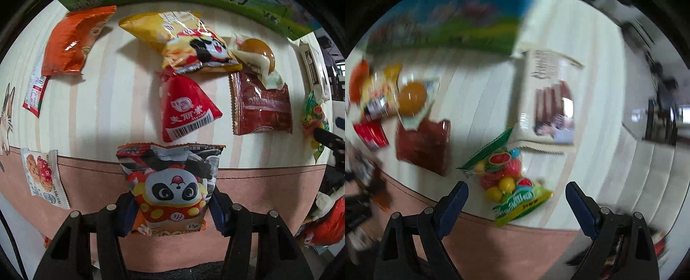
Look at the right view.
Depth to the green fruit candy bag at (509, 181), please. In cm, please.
13.4 centimeters.
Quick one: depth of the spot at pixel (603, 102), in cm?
Estimated at 14.4 centimeters.
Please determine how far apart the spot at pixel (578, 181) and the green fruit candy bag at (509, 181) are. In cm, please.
My estimate is 9.0 centimeters.
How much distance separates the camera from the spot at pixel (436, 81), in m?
Its depth is about 0.117 meters.
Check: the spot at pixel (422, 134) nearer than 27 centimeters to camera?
yes
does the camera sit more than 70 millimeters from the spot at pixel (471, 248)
yes
